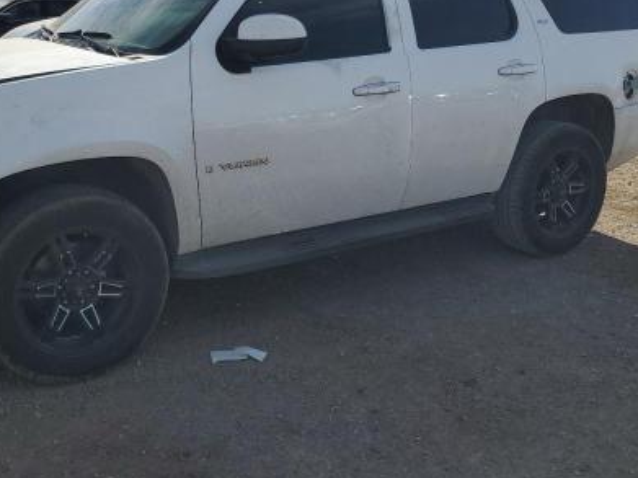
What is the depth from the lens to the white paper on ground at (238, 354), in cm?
368.6
